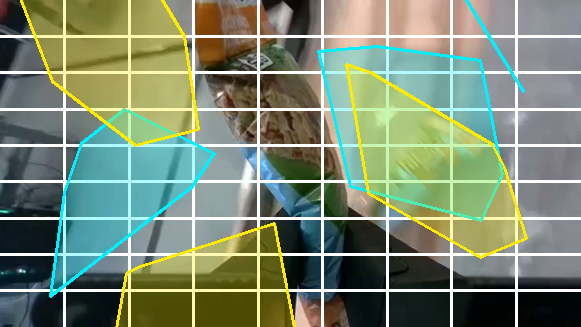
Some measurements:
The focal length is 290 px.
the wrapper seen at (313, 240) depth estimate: 82 mm
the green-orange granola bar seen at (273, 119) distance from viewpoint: 81 mm
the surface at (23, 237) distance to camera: 1944 mm
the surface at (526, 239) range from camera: 182 mm
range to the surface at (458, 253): 198 mm
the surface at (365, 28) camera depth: 286 mm
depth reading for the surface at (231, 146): 1548 mm
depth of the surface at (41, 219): 1993 mm
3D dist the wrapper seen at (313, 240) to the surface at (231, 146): 1507 mm
